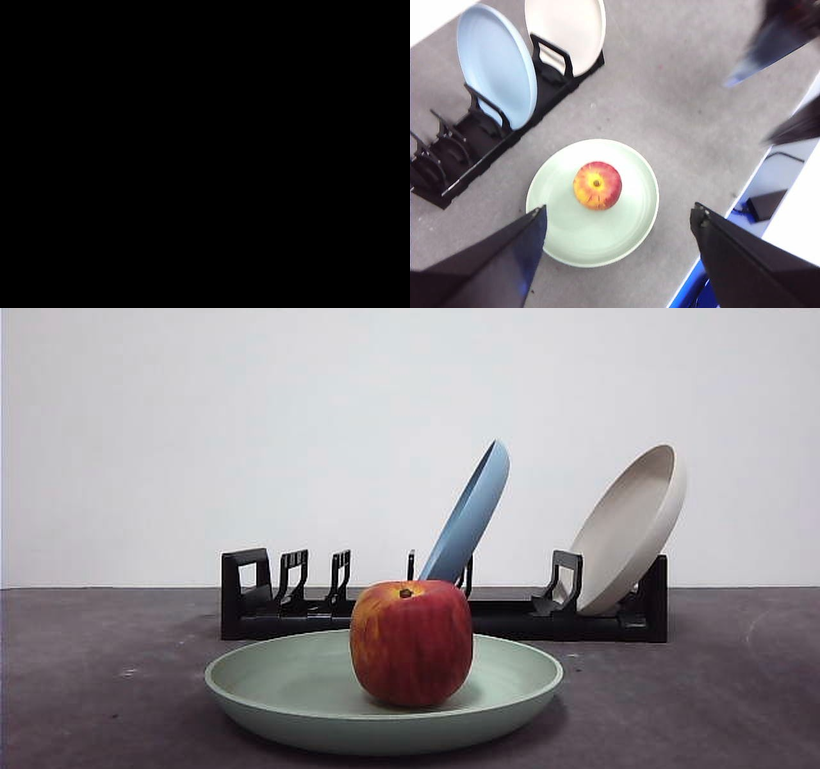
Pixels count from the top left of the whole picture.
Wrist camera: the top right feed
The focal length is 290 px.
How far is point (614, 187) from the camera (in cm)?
41.1
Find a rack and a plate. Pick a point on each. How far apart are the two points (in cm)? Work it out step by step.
Rack: at (468, 137), depth: about 53.5 cm
Plate: at (571, 238), depth: about 43.3 cm
Difference across the image: about 25.7 cm
Depth difference = 53.5 - 43.3 = 10.2 cm
Distance = sqrt(difference across the image^2 + depth difference^2) = sqrt(25.7^2 + 10.2^2) = 27.7 cm
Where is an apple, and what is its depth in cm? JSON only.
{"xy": [597, 185], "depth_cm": 40.6}
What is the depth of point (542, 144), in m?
0.527
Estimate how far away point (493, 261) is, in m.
0.086
